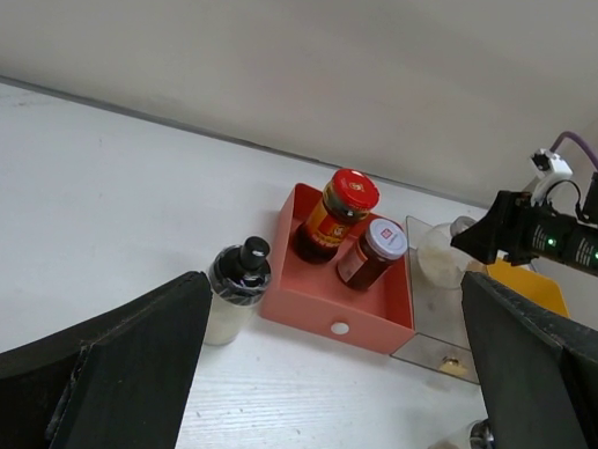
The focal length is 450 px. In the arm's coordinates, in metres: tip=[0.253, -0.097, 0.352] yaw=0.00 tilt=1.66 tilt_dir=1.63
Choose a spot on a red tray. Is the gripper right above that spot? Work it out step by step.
Red tray: pixel (307, 299)
Spot straight below the gripper: below the picture
Offset right in the picture ≈ 0.102 m
Offset up in the picture ≈ 0.215 m
Picture right, in the arm's axes = (cos(yaw), sin(yaw)) = (cos(0.00), sin(0.00)) = (1.000, 0.000)
Picture up, in the arm's axes = (-sin(yaw), cos(yaw)) = (0.000, 1.000)
Move = offset right · picture right + offset up · picture up = 0.102 · (1.000, 0.000) + 0.215 · (0.000, 1.000) = (0.102, 0.215) m
New position = tip + move = (0.253, -0.097) + (0.102, 0.215) = (0.355, 0.118) m
Distance to move = √(0.102² + 0.215²) = 0.238 m
Lined up (within 0.02 m)? 0.238 ≥ 0.02, so no
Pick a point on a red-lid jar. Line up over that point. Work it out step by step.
Red-lid jar: pixel (351, 196)
Spot straight below the gripper: below the picture
Offset right in the picture ≈ 0.118 m
Offset up in the picture ≈ 0.325 m
Picture right, in the arm's axes = (cos(yaw), sin(yaw)) = (cos(0.00), sin(0.00)) = (1.000, 0.000)
Picture up, in the arm's axes = (-sin(yaw), cos(yaw)) = (0.000, 1.000)
Move = offset right · picture right + offset up · picture up = 0.118 · (1.000, 0.000) + 0.325 · (0.000, 1.000) = (0.118, 0.325) m
New position = tip + move = (0.253, -0.097) + (0.118, 0.325) = (0.371, 0.228) m
Distance to move = √(0.118² + 0.325²) = 0.346 m
Lined up to begin with (within 0.02 m)? 0.346 ≥ 0.02, so no
